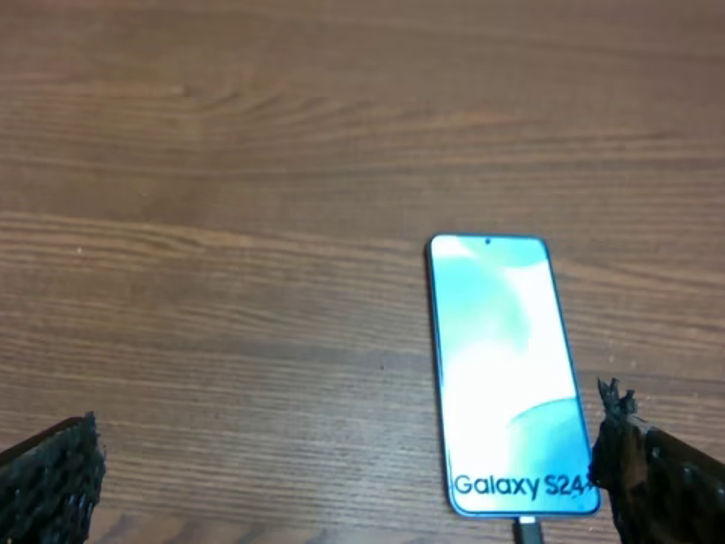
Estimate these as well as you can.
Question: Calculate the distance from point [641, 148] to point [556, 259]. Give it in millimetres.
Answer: 128

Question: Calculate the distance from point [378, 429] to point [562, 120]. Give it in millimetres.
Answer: 269

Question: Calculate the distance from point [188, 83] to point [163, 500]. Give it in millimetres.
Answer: 280

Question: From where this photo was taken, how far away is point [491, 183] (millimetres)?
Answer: 340

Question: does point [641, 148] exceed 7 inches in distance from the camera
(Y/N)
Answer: Y

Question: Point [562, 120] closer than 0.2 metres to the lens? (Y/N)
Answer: N

